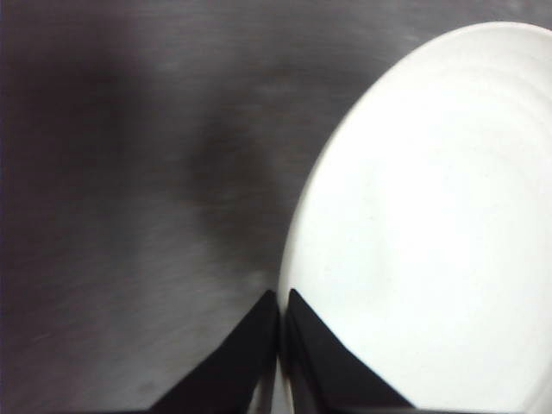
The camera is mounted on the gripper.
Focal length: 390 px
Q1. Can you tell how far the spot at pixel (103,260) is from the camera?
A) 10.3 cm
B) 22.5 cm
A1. B

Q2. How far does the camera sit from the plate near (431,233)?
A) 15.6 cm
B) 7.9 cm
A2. A

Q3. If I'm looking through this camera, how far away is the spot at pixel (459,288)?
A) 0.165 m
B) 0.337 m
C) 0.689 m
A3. A

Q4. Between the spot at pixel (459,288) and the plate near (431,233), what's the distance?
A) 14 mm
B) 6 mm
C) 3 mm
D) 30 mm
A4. D

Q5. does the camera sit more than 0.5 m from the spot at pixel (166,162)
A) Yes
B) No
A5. B

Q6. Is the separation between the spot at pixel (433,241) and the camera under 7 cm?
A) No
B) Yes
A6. A

